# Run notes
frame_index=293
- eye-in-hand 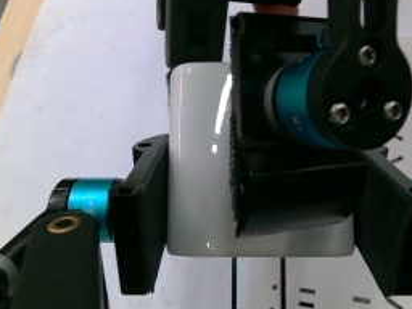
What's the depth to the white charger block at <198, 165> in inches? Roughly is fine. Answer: 3 inches
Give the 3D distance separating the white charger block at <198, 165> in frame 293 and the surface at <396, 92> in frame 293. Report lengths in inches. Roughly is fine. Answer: 2 inches
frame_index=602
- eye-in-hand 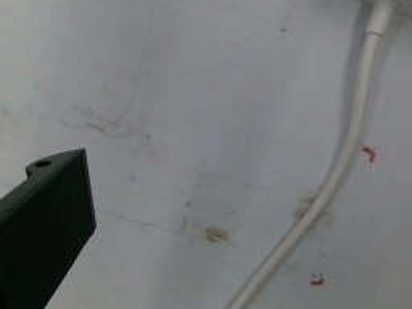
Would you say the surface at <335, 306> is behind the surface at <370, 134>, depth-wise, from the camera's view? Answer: Yes
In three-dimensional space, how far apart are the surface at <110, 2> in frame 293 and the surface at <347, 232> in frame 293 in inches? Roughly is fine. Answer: 14 inches
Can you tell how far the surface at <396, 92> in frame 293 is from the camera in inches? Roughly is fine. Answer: 3 inches
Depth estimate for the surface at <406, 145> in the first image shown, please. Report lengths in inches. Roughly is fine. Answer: 7 inches
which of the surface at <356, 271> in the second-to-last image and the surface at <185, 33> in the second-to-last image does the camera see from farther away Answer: The surface at <356, 271> in the second-to-last image
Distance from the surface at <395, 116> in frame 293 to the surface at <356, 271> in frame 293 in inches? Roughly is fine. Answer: 5 inches
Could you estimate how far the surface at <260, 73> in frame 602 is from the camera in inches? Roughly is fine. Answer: 8 inches
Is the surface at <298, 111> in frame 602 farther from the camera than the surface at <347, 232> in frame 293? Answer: Yes
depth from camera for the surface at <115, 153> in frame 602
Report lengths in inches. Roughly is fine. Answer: 9 inches
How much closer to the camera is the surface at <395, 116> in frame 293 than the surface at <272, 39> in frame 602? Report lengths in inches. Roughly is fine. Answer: 5 inches
